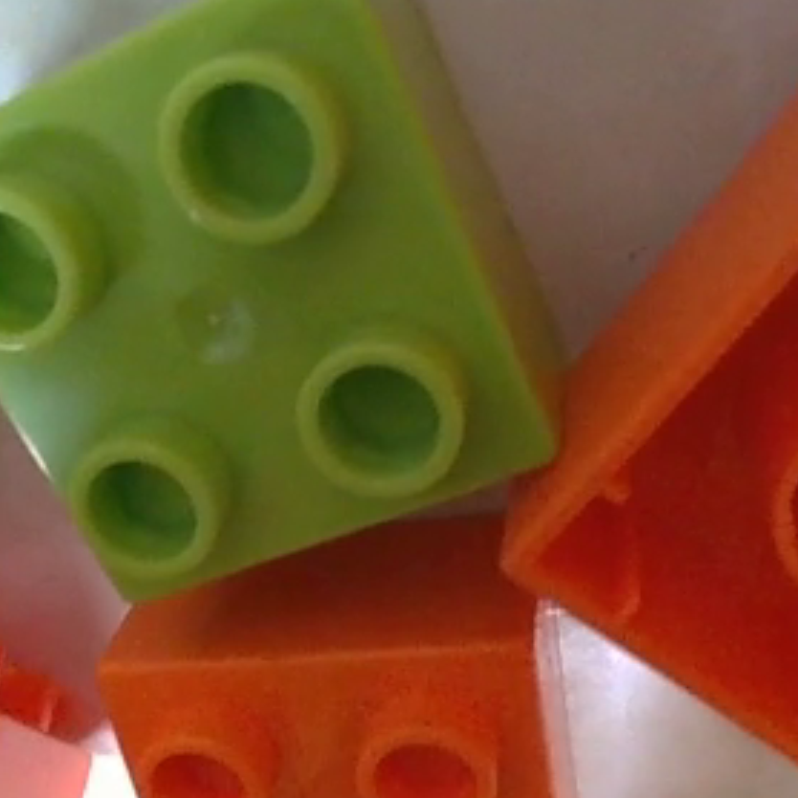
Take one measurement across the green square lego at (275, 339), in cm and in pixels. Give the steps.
True size ≈ 3.1 cm
Opposite edges: (120, 44), (373, 524)
Apparent size = √((373 − 120)² + (524 − 44)²) = 543 px
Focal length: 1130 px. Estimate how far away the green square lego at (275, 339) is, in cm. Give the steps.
Distance = focal length × true size ÷ apparent size = 1130 × 3.1 ÷ 543 = 6.5 cm
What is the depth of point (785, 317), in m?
0.068
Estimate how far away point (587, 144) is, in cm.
7.7
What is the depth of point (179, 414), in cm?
6.9
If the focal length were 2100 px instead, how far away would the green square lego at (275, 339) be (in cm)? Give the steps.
Distance = focal length × true size ÷ apparent size = 2100 × 3.1 ÷ 543 = 12.0 cm
